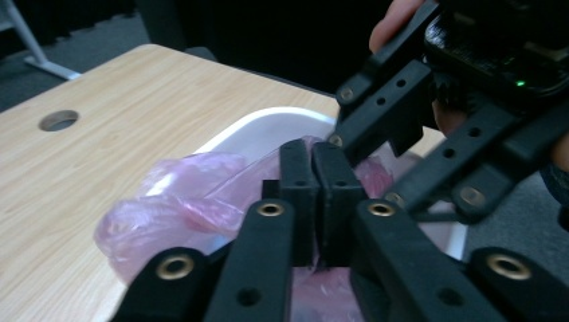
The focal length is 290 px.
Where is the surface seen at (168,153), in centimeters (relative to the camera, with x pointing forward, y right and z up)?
(37.0, -14.8, 1.0)

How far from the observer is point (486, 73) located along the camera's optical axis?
0.367 feet

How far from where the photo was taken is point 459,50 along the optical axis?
120mm

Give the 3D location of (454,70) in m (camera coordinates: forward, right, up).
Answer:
(0.126, 0.074, 0.040)

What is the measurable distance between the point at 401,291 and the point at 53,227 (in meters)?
0.354

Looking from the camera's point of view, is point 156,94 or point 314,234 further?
point 156,94

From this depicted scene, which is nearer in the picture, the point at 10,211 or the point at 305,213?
the point at 305,213

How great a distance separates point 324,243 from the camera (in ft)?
0.276

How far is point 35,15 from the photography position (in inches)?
73.63

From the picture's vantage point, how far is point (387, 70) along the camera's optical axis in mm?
141

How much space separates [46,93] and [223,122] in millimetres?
299

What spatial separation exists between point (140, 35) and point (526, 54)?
100.13 inches

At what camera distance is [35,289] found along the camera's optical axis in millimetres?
250

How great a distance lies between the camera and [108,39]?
2.106 m

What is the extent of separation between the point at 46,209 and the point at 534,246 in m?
1.336

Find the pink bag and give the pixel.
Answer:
(181, 207)

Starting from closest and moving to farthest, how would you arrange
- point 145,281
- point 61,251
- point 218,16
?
point 145,281
point 61,251
point 218,16

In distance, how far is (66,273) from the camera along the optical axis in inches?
10.25
